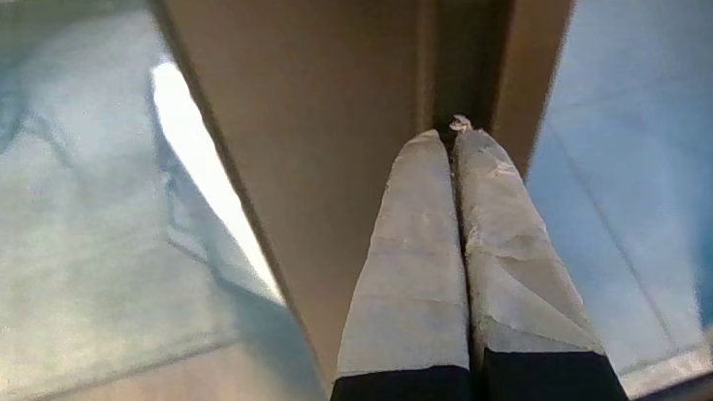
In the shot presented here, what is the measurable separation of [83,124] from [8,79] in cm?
25.7

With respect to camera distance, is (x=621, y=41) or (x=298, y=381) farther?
(x=621, y=41)

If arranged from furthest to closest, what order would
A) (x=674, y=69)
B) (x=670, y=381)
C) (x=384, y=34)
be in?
(x=674, y=69) → (x=670, y=381) → (x=384, y=34)

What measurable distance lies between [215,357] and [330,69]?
1.167 meters

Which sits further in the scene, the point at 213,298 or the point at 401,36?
the point at 213,298

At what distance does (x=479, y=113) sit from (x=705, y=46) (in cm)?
166.3

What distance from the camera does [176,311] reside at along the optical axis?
1.270 m

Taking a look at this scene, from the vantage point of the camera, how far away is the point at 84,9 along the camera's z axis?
5.528 feet

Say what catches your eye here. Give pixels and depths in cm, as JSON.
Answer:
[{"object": "dark recessed handle", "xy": [478, 25], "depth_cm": 13.2}]

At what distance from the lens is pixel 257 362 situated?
1213 mm

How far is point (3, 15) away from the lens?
1681 millimetres

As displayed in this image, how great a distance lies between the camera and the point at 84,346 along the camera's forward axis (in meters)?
1.243

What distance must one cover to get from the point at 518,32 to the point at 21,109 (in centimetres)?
163.1

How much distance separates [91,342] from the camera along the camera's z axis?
4.090 ft

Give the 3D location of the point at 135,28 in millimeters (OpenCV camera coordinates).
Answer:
(-566, -442, 1643)

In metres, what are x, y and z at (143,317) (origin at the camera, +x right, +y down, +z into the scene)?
(-0.417, 0.229, 1.266)

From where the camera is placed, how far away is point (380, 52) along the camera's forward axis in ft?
0.421

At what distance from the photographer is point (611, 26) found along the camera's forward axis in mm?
1584
